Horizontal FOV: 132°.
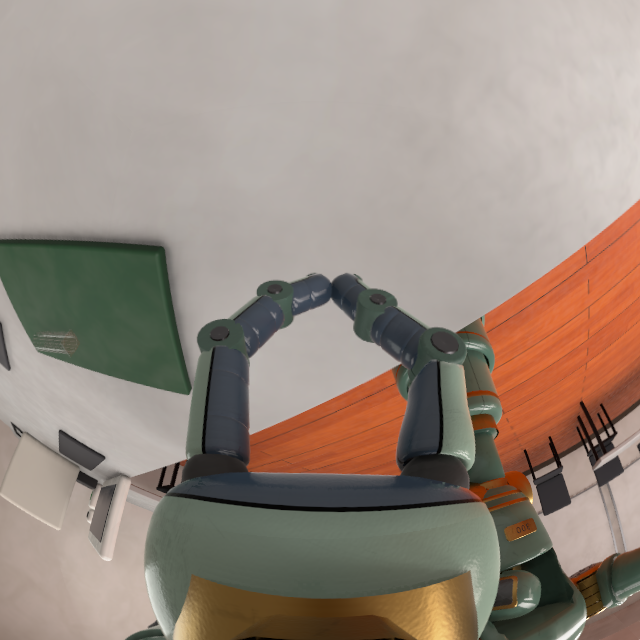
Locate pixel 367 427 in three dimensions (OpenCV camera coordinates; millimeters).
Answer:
(353, 799, 1946)

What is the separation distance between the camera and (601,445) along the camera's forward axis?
155.1cm

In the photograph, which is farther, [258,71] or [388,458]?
[388,458]

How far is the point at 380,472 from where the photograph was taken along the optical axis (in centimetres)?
267.0

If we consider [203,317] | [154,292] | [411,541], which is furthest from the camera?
[203,317]

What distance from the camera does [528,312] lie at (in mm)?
1226

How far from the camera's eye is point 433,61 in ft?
0.367

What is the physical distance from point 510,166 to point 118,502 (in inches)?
49.53

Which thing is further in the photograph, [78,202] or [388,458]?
[388,458]

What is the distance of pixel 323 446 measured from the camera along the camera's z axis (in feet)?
7.122

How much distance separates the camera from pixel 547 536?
0.731 feet

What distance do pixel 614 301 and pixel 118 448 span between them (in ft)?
8.762

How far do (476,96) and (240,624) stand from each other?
0.778 feet

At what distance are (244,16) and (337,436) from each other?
2.243 metres

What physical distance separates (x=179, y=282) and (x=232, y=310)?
0.055 m

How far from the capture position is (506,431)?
2.195 metres

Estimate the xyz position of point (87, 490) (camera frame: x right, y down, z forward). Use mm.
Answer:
(-2367, 1736, 1743)

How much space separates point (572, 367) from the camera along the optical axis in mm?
1575

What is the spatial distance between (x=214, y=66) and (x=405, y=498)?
0.218 m

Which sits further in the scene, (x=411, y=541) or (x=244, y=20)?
(x=244, y=20)

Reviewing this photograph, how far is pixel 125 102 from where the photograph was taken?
0.397ft

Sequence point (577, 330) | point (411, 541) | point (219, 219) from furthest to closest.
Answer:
point (577, 330), point (219, 219), point (411, 541)

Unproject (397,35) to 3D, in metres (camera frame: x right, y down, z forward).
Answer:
(0.048, -0.176, 0.102)
